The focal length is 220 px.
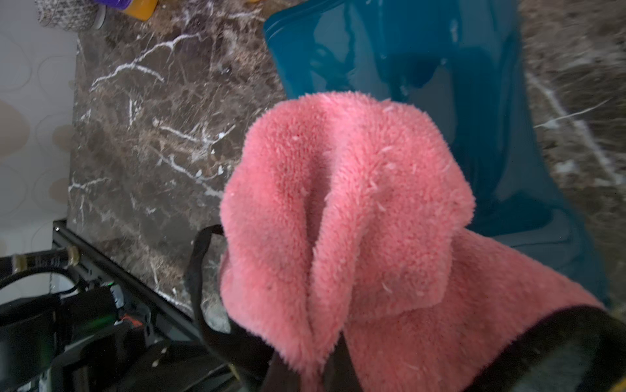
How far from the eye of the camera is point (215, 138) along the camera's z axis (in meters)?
0.270

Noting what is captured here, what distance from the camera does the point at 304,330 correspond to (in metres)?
0.070

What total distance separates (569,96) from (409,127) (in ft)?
0.459

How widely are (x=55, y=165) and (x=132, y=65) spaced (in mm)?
340

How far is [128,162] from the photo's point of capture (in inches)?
14.07

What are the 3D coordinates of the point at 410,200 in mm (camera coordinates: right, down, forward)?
(37, 2, 82)

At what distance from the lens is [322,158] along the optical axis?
0.088 metres

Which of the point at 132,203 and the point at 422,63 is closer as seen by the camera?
the point at 422,63

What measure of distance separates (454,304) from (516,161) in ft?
0.314

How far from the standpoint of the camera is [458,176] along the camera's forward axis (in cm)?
8.2

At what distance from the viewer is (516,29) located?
12.8 centimetres

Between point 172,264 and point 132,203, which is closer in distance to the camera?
point 172,264

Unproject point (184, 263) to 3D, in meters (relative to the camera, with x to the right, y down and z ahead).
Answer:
(-0.176, 0.088, 0.301)

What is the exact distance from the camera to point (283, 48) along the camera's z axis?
0.196 m

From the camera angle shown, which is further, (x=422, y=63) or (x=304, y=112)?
(x=422, y=63)

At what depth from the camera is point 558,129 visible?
13.7cm

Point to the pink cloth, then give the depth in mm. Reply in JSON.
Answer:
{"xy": [345, 203], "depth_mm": 78}

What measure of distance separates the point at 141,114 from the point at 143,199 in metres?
0.124
